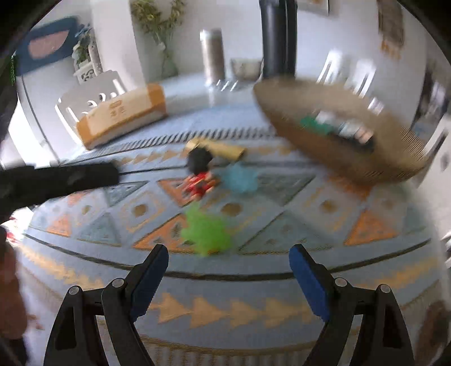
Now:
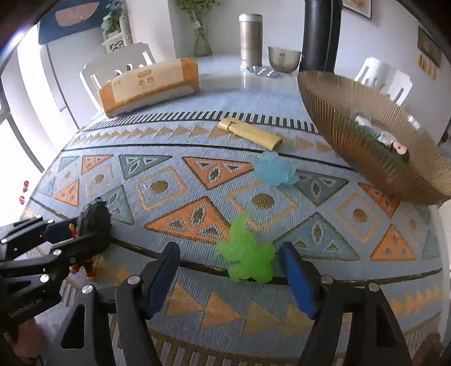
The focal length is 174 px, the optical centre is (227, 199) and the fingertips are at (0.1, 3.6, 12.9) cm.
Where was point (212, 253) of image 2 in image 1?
[192, 261]
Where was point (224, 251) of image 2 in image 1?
[202, 258]
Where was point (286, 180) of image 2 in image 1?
[248, 186]
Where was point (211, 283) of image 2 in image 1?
[194, 288]
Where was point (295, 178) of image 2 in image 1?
[257, 185]
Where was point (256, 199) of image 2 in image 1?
[226, 208]
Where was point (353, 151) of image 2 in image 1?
[314, 150]
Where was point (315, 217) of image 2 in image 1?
[282, 216]
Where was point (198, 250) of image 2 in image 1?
[179, 260]
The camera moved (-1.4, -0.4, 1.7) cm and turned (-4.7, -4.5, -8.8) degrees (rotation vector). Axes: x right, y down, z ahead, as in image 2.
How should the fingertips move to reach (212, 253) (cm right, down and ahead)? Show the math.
Same point in image 1: (192, 261)
Lens distortion: too large to triangulate
Estimated depth ≈ 12.4 cm
Right of the camera ≈ -1.1 cm
Down from the camera ≈ 4.0 cm
Offset = (right, down, depth) - fingertips = (-1.1, 4.0, 12.4) - (0.1, 3.6, 12.9) = (-1.2, 0.4, -0.5) cm
Between the fingers? yes
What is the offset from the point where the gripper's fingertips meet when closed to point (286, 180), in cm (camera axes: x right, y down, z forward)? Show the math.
Same point in image 1: (248, 186)
Lens distortion: too large to triangulate
Estimated depth ≈ 13.9 cm
Right of the camera ≈ 4.9 cm
Down from the camera ≈ -1.6 cm
Offset = (right, down, depth) - fingertips = (4.9, -1.6, 13.9) - (0.1, 3.6, 12.9) = (4.8, -5.2, 1.0) cm
Between the fingers? no
